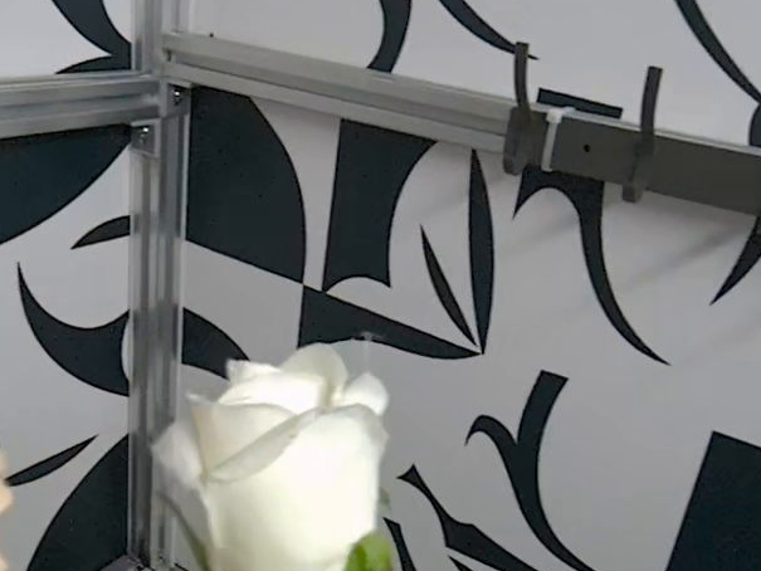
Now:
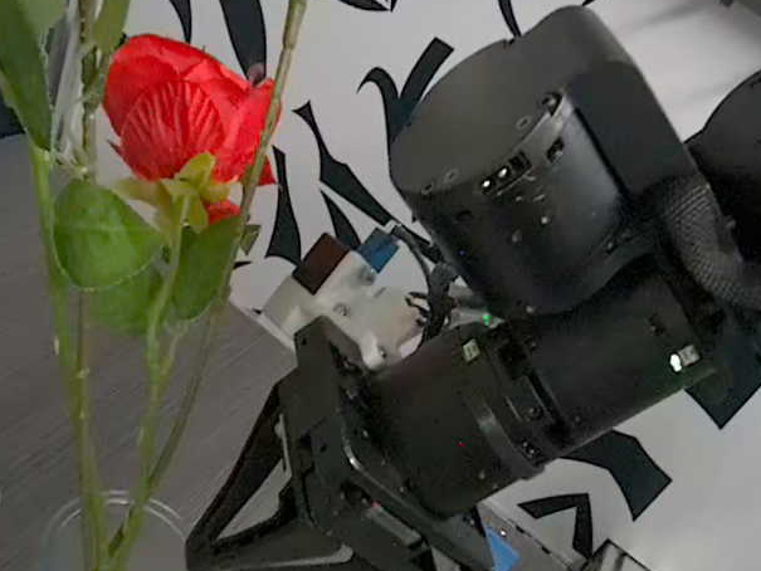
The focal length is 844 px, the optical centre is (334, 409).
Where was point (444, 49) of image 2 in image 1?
[557, 381]
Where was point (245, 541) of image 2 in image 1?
out of view
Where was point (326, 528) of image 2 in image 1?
out of view
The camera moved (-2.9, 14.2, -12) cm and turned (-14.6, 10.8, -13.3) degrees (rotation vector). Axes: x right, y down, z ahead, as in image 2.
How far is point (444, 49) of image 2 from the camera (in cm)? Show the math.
Match in image 1: (557, 381)
Lens distortion: small, but non-square pixels can throw off triangulation
Estimated depth ≈ 73.5 cm
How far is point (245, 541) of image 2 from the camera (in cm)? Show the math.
Match in image 1: out of view, so can't triangulate
Estimated depth ≈ 32.2 cm
